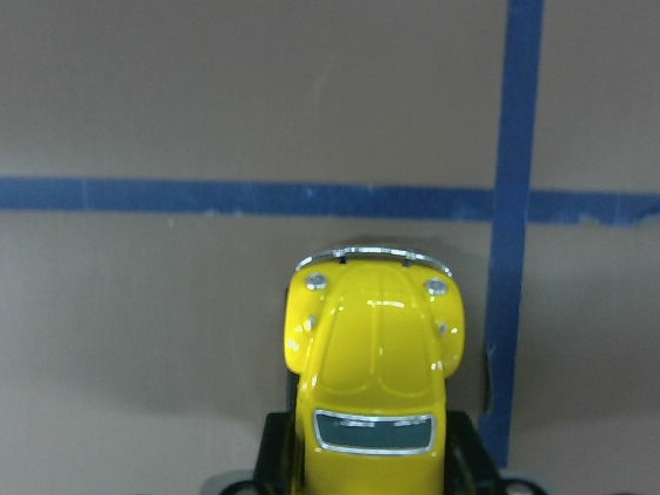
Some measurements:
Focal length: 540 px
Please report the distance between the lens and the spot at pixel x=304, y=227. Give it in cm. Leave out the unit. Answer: 15.6
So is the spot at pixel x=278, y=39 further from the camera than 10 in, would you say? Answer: Nope
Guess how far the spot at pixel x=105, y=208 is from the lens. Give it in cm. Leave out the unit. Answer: 15.5
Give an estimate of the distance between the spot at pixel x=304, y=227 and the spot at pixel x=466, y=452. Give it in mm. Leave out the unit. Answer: 73
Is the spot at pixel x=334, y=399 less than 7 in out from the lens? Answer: Yep
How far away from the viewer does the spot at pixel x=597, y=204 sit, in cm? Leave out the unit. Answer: 15.7
